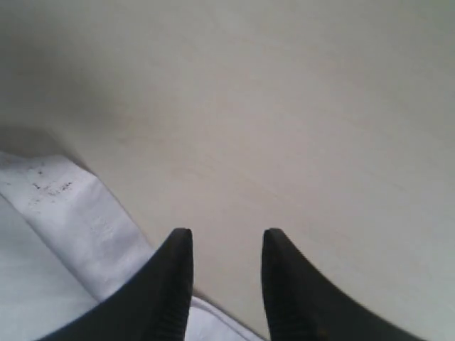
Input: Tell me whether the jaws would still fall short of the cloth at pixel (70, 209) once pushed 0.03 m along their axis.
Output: Yes.
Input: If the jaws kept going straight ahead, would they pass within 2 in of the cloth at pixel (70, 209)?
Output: No.
